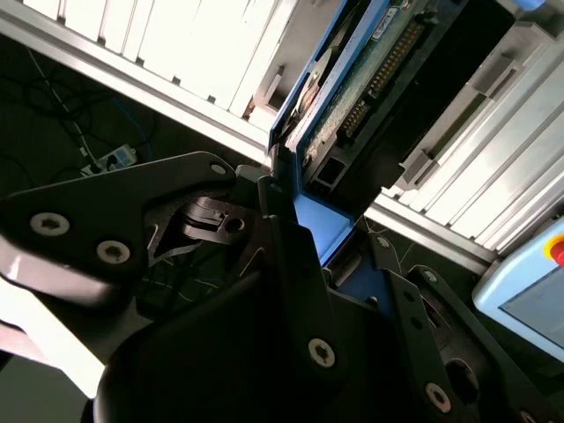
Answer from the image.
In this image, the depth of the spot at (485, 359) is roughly 95 mm.
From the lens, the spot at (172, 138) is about 1274 mm away.
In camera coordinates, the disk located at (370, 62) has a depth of 121 mm.
